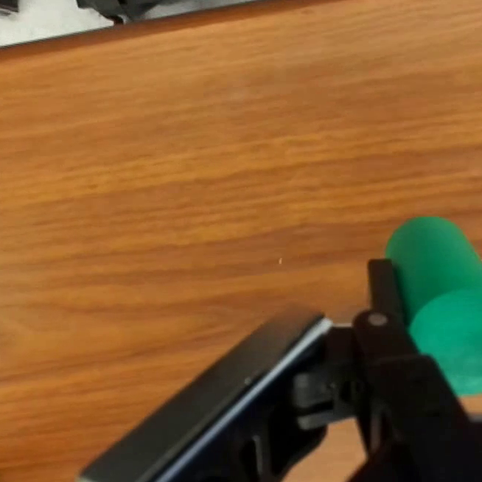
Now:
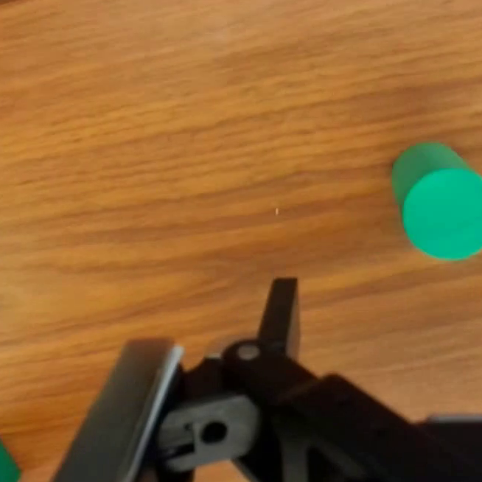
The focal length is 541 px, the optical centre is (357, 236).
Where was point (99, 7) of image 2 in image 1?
[124, 64]
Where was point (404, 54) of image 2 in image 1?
[407, 121]
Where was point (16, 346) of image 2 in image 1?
[15, 382]
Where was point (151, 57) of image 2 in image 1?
[170, 113]
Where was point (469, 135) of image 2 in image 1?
[464, 197]
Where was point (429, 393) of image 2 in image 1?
hidden
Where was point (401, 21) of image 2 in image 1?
[406, 92]
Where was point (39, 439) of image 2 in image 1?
[30, 474]
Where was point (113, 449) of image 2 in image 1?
on the gripper
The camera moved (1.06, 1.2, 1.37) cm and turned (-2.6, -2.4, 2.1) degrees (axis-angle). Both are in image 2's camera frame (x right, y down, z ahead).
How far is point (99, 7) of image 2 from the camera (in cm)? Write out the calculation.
Match in image 1: (124, 64)
Lens distortion: small
Without the rotation = (124, 64) rotated by (2.6, 2.4, -2.1) degrees = (141, 48)
Parallax in x = 141 - 99 = 42 px
Pixels from centre = 141 - 357 = -216 px
Depth = (focal length * move right - pixels from centre * move ahead) / parallax = (541 * 1.06 - (-216) * 1.37) / 42 = (573.46 - (-295.92)) / 42 = 869.38 / 42 = 20.7 cm
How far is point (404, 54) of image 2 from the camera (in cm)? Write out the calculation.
Match in image 1: (407, 121)
Lens distortion: small
Without the rotation = (407, 121) rotated by (2.6, 2.4, -2.1) degrees = (426, 92)
Parallax in y = 92 - 54 = 38 px
Pixels from centre = 92 - 236 = -144 px
Depth = (focal length * move down - pixels from centre * move ahead) / parallax = (541 * 1.2 - (-144) * 1.37) / 38 = (649.2 - (-197.28)) / 38 = 846.48 / 38 = 22.3 cm
